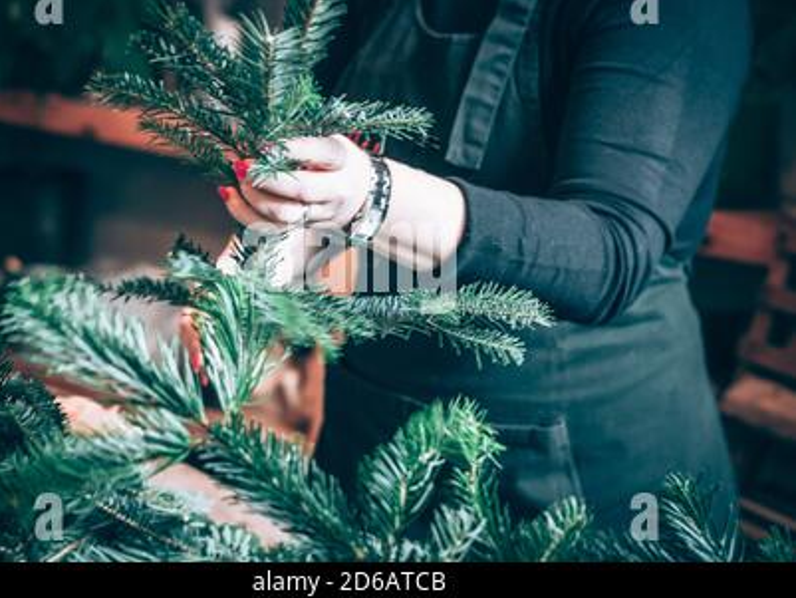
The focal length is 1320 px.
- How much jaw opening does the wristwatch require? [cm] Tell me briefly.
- Roughly 1.8 cm.
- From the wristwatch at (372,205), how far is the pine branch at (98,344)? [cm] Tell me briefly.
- Approximately 30.9 cm.
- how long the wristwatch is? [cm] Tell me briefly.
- 6.6 cm.
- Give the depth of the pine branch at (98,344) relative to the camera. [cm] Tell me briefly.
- Somewhere near 73.1 cm.
